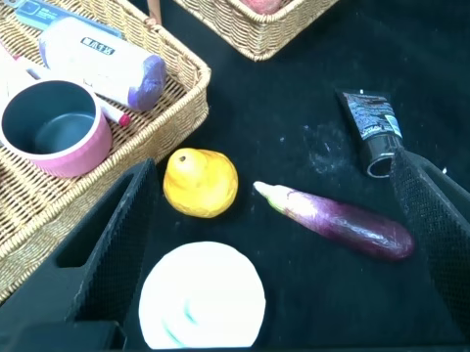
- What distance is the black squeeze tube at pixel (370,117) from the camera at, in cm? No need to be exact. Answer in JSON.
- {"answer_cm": 37}
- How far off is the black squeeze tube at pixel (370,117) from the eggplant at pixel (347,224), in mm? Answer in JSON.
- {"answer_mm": 138}
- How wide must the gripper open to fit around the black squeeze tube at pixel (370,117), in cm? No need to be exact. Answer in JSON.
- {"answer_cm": 5}
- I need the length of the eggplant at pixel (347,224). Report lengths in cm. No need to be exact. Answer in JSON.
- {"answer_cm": 17}
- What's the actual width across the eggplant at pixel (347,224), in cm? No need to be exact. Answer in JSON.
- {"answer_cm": 4}
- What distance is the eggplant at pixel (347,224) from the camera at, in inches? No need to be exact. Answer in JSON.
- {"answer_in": 12}
